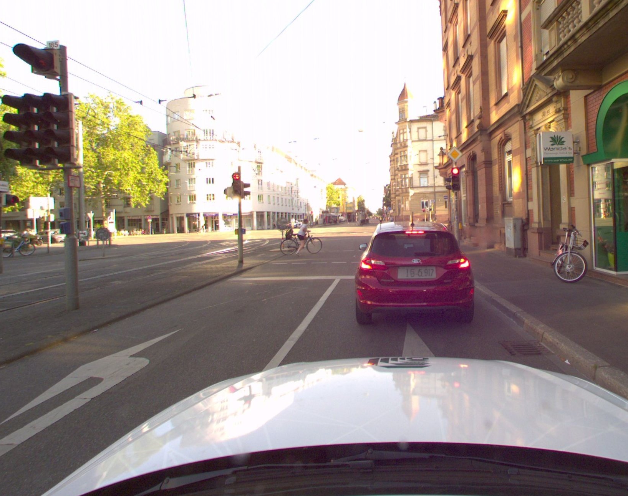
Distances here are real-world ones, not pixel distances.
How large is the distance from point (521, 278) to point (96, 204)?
85383 mm

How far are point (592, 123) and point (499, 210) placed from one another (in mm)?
6927

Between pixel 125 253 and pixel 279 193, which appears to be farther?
pixel 279 193

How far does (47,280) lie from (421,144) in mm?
56979

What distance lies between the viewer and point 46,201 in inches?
1563

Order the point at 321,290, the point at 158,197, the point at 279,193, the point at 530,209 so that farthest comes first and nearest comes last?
the point at 279,193 → the point at 158,197 → the point at 530,209 → the point at 321,290

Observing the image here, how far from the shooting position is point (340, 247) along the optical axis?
762 inches

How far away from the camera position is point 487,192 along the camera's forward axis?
14.0 metres

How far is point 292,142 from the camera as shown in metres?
20.2

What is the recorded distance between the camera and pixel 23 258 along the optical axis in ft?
77.9

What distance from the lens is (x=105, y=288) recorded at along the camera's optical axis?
9.69 metres

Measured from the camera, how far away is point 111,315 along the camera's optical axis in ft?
22.0

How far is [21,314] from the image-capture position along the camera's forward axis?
23.8ft

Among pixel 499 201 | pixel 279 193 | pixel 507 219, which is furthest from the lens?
pixel 279 193

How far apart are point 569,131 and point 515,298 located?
4496 mm

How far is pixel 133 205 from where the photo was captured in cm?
6475

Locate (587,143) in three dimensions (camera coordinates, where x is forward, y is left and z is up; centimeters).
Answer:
(682, -586, 220)

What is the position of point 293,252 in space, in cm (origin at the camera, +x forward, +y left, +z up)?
(1641, 72, -15)

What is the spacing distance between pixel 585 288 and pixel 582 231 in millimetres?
1906

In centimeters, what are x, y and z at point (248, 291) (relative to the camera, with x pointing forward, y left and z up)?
(855, 129, -89)

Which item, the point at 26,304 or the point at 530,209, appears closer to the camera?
the point at 26,304

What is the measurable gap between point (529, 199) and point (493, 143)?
401 cm
